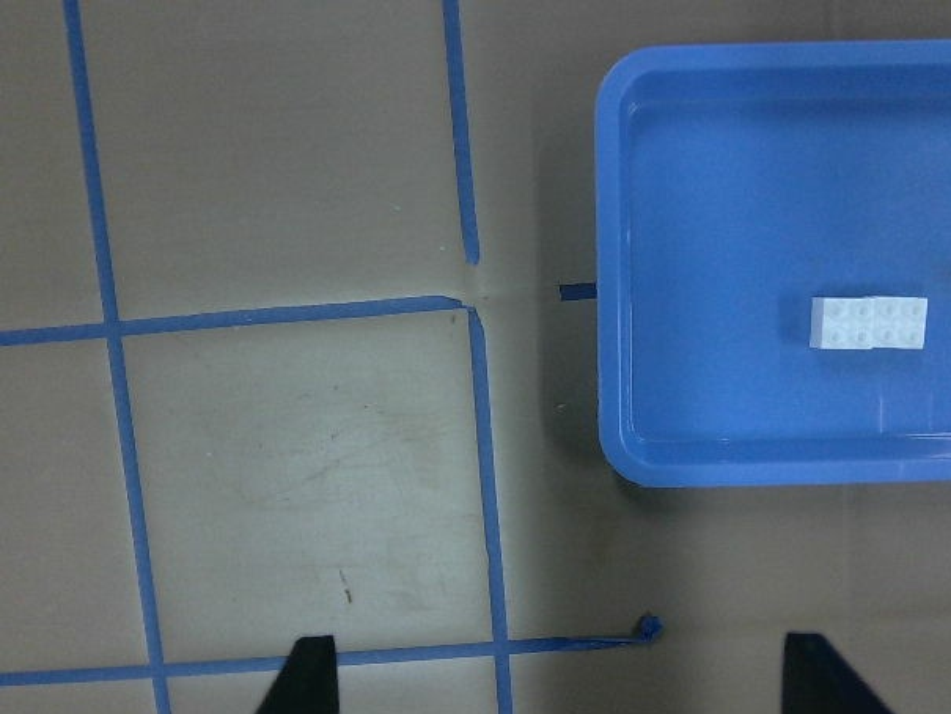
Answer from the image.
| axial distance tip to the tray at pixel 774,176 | 32.4 cm |
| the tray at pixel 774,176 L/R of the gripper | Right |
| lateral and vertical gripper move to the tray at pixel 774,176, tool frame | Right by 15.5 cm, then up by 15.2 cm |
